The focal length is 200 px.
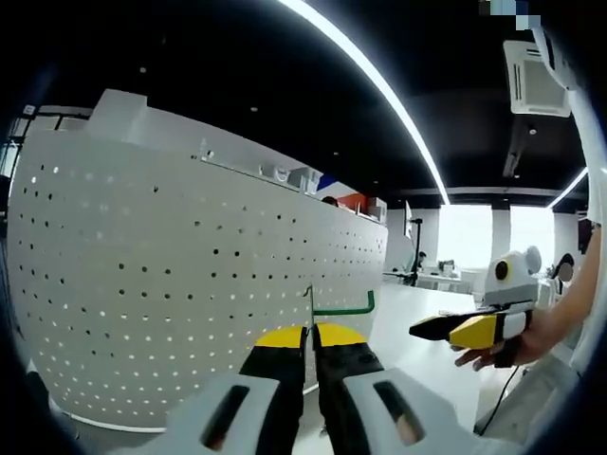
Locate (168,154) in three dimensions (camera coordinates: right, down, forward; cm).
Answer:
(-13.6, -7.6, 15.3)

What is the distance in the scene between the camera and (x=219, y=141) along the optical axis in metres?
2.449

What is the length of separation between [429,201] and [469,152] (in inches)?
94.12

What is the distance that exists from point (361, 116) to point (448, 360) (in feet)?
8.996

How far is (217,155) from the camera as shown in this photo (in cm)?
245.4

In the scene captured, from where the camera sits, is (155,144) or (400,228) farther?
(400,228)

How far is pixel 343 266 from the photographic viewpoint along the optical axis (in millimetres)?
360

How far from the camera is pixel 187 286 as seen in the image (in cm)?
17.6

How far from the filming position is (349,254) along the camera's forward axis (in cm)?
37.2

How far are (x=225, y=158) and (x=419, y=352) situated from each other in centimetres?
291.3

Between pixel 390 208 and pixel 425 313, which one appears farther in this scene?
pixel 390 208

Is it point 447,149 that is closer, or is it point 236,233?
point 236,233

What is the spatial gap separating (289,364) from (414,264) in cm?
233.1

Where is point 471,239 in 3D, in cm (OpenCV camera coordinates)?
(444.1, 20.8, 403.6)

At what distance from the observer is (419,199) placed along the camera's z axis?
482.7cm

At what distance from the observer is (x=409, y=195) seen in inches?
188.58

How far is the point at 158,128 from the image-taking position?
182.0 cm
